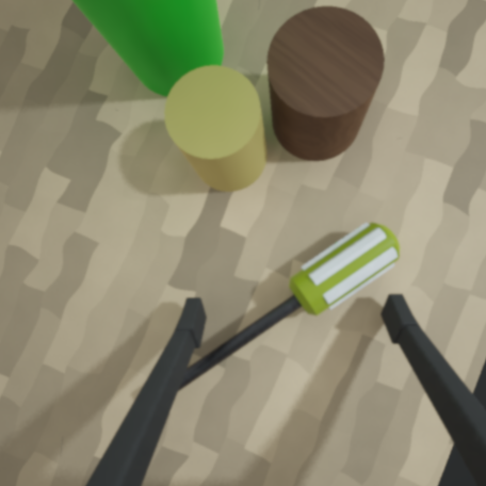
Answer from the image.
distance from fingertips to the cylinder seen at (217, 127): 8.5 centimetres
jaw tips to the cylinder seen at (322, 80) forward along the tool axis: 4.8 centimetres
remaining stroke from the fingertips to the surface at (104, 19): 6.0 centimetres
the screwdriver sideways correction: right: 0.9 centimetres
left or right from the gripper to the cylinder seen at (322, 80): right
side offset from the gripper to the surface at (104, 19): left: 7.3 centimetres
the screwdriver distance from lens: 11.6 centimetres
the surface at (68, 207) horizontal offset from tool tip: left: 12.1 centimetres
